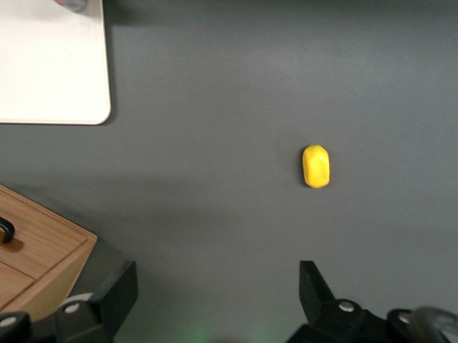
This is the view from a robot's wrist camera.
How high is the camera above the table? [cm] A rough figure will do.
53

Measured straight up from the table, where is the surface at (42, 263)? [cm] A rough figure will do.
13

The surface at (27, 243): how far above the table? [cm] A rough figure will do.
11

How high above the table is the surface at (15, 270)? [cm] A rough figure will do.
16

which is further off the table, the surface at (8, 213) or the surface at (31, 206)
surface at (8, 213)

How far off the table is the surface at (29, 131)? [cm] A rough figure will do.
0

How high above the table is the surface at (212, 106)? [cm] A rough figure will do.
0

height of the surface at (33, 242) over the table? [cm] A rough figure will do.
10

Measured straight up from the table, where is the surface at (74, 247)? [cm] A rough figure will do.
6

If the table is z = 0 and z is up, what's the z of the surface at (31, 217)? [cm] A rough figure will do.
5

